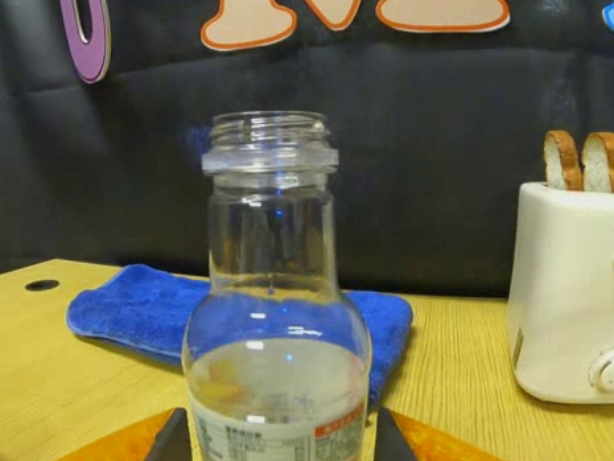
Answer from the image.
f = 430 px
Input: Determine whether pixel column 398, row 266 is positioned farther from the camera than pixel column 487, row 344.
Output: yes
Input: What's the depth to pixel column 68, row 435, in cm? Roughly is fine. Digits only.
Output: 23
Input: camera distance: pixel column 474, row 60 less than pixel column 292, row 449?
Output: no
